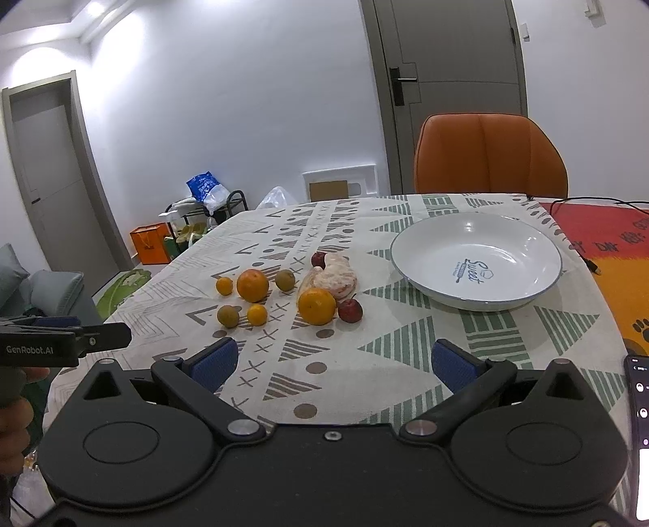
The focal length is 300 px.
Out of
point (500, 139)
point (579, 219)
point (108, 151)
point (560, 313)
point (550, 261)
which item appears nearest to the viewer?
point (560, 313)

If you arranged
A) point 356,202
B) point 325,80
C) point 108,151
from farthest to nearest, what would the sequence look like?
point 108,151 > point 325,80 > point 356,202

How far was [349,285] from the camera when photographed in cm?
35.0

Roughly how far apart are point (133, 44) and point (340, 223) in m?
2.554

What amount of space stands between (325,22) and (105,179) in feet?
7.504

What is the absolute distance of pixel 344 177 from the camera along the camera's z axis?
1.818 m

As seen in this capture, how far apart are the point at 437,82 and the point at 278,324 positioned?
169.2 cm

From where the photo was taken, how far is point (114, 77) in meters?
1.684

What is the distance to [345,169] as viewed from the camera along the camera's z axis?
179.1 cm

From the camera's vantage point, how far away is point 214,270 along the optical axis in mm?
461

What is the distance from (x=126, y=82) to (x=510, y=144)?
8.856 ft

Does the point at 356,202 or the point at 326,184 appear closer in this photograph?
the point at 356,202

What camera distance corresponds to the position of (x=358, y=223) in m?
0.523

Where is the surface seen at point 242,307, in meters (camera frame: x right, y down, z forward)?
(-0.116, 0.050, 0.375)

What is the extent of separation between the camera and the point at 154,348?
317 mm

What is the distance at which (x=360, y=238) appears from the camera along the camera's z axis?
18.71 inches

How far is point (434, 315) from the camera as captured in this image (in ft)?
0.980

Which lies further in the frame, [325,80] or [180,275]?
[325,80]

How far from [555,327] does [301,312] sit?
0.268 meters

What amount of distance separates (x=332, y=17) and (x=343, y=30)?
11.6 cm

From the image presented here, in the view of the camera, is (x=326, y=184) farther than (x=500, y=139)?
Yes

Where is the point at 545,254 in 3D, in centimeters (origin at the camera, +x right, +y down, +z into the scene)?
(25.6, -1.6, 30.0)

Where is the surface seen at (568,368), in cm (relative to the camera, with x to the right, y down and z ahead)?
(7.1, 3.0, 6.7)
